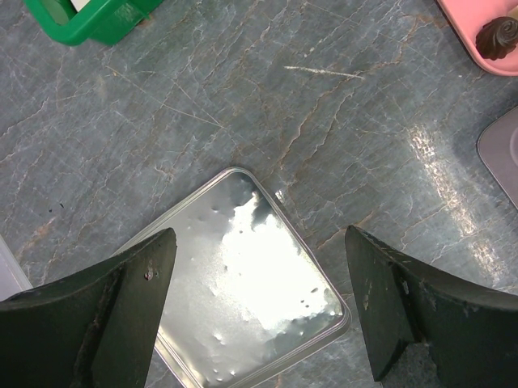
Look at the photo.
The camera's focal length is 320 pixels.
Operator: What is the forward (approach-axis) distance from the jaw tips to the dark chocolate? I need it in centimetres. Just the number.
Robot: 15.5
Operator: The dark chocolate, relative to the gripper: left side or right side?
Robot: right
